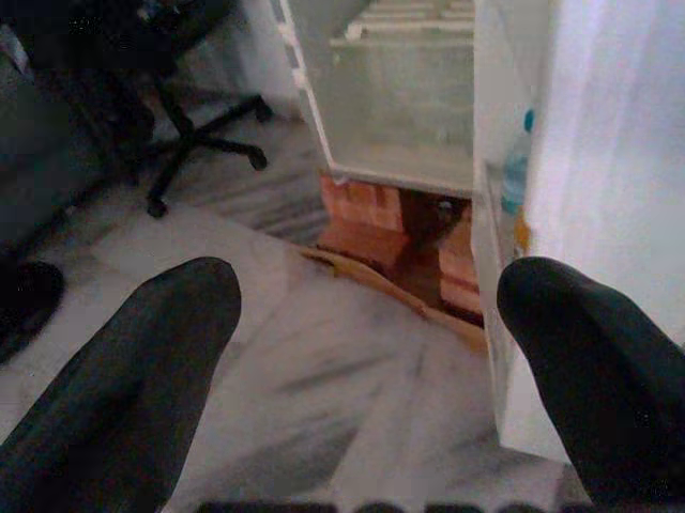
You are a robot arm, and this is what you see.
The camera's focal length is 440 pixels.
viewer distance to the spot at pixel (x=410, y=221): 96.4 centimeters
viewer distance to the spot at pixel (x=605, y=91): 18.0 centimeters
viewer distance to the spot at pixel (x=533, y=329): 8.9 centimeters
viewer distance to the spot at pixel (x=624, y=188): 20.6 centimeters
